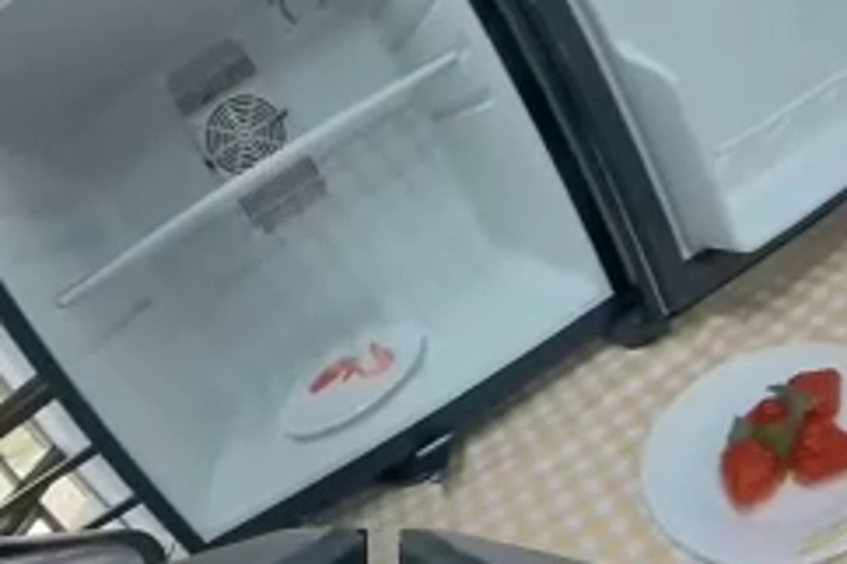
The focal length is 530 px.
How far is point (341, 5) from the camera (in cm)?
51.9
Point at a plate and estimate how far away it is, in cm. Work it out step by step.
Pixel: (372, 362)
Endpoints: (283, 423), (423, 330)
Apparent size = sqrt((423 - 283)**2 + (423 - 330)**2) = 168 px
Real size ~ 15.7 cm
Depth = focal length * real size / apparent size = 530 * 15.7 / 168 = 49.5 cm
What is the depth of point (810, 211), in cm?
28.4
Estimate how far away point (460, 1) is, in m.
0.341
